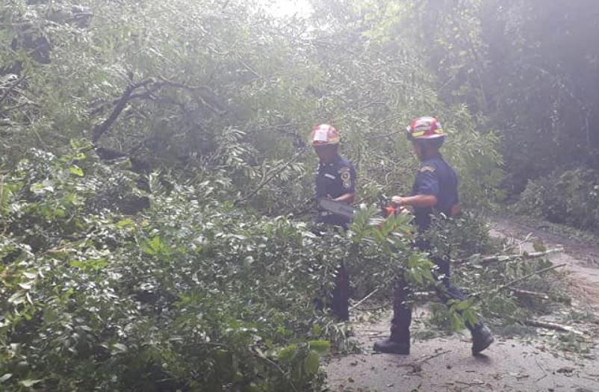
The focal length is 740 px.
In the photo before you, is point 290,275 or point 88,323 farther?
point 290,275

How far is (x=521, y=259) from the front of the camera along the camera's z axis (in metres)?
7.07

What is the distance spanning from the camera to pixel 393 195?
715cm

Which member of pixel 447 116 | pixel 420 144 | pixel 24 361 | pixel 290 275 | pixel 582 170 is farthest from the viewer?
pixel 582 170

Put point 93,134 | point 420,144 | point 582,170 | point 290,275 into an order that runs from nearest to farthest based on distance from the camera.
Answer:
point 290,275
point 420,144
point 93,134
point 582,170

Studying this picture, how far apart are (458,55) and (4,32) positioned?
525 inches

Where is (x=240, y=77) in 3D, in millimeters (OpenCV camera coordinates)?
(-528, -1057, 6586)

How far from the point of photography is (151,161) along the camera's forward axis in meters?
6.42

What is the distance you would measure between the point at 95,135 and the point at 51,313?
336cm

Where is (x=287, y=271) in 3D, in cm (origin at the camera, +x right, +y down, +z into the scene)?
(-6, 39, 386)

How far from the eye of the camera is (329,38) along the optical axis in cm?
798

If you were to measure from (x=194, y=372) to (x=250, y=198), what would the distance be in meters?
3.06

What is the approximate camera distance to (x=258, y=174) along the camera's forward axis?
6.20 m

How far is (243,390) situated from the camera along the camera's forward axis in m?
3.29

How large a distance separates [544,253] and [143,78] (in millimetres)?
4445

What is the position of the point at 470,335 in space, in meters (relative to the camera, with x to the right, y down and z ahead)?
(1.30, 1.06, 5.62)

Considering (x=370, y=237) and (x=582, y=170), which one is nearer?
(x=370, y=237)

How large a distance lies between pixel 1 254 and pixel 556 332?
4.35 meters

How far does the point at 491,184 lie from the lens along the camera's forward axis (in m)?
8.33

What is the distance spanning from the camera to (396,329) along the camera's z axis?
516 cm

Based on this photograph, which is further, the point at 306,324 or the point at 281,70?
the point at 281,70

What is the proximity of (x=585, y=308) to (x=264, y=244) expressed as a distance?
4517mm

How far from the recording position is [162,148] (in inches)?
256
